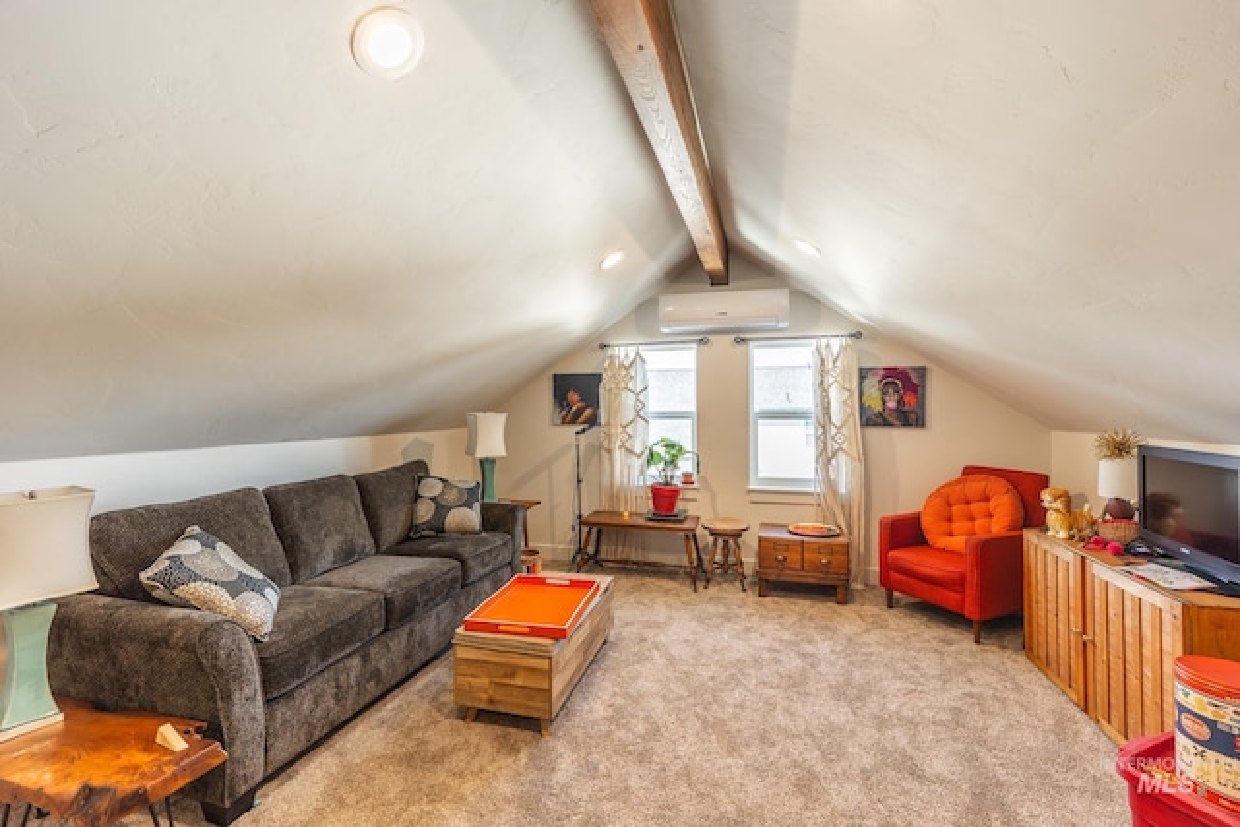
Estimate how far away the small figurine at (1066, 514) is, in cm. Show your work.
Edge pixels: (1045, 518), (1094, 518)
Physical span ≈ 23.8 cm
Span in the image = 1094 - 1045 = 49 px
Focal length ≈ 560 px
Distance from the camera = focal length * physical span / span in the image = 560 * 23.8 / 49 = 272.0 cm
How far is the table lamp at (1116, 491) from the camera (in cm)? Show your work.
Edge pixels: (1116, 458), (1116, 518)
Physical span ≈ 28.0 cm
Span in the image = 518 - 458 = 60 px
Distance from the camera = focal length * physical span / span in the image = 560 * 28.0 / 60 = 261.3 cm
